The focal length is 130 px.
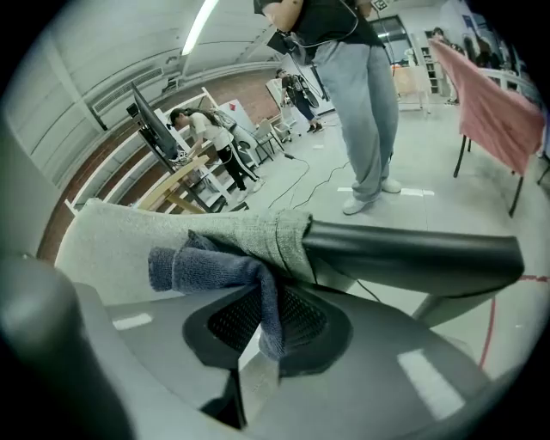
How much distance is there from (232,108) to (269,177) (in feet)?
5.499

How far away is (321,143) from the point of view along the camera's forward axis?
71.49 inches

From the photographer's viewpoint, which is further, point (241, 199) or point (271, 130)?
point (271, 130)

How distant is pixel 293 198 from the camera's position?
1.187 meters

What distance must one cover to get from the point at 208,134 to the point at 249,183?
3.485 ft

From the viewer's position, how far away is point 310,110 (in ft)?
6.926

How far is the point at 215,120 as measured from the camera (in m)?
1.212

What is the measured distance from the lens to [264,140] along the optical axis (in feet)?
7.472

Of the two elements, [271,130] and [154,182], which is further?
[271,130]

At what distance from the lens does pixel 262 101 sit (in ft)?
9.640

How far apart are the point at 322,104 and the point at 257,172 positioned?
3606mm

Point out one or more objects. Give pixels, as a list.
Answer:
- black armrest (412, 253)
- cloth (207, 267)

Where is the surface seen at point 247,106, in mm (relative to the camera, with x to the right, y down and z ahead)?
(-654, -2857, 2713)

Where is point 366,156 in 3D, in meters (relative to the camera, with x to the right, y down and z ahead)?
(0.432, -0.278, 0.493)

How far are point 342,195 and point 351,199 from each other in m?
0.157

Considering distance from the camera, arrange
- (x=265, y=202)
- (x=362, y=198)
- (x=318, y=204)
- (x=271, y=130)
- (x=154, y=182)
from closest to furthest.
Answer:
(x=362, y=198) → (x=318, y=204) → (x=265, y=202) → (x=154, y=182) → (x=271, y=130)

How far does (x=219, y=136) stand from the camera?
4.333 ft

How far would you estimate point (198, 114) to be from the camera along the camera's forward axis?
1.078 metres
